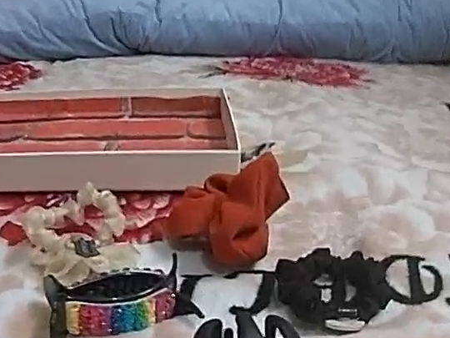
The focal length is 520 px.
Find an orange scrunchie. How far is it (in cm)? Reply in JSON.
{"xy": [227, 211], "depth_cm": 30.1}
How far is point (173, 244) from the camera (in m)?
0.345
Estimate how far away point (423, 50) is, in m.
0.998
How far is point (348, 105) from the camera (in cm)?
66.2
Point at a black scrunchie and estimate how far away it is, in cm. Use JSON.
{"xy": [338, 295], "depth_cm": 27.9}
